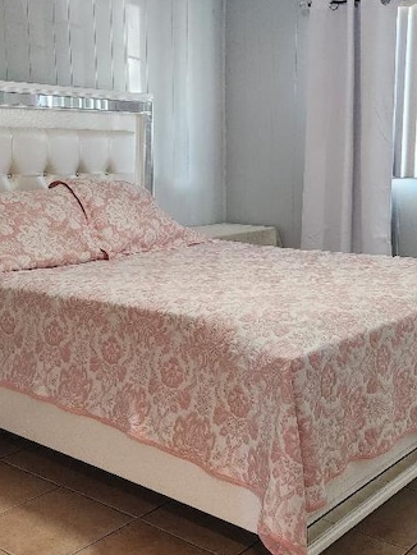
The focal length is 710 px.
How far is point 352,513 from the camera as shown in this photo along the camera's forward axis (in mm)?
2139

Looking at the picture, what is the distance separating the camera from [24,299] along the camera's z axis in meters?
2.65

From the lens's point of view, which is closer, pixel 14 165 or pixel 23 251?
pixel 23 251

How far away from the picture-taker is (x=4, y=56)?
3.59 m

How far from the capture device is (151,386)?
222cm

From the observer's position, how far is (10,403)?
2795 mm

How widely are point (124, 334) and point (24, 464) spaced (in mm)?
969

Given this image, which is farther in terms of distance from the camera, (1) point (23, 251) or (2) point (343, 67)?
(2) point (343, 67)

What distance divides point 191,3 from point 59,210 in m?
2.07

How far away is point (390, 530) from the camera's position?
2373 millimetres

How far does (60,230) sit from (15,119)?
748 mm

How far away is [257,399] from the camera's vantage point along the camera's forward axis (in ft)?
6.26

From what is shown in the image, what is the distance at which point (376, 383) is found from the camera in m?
2.14

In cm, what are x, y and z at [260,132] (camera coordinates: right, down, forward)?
(35, -98, 478)

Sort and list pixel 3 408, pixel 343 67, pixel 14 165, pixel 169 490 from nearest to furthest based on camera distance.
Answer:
pixel 169 490 < pixel 3 408 < pixel 14 165 < pixel 343 67

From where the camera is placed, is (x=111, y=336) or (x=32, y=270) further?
(x=32, y=270)

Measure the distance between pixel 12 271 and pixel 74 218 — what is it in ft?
1.67

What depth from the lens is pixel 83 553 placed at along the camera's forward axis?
2.25 m

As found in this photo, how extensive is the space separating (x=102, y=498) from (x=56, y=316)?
0.69 meters

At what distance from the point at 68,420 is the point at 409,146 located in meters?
2.59

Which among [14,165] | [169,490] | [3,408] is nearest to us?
[169,490]

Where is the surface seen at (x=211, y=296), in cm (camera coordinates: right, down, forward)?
(1, 6, 239)

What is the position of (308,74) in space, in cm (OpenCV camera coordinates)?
(62, -125, 435)
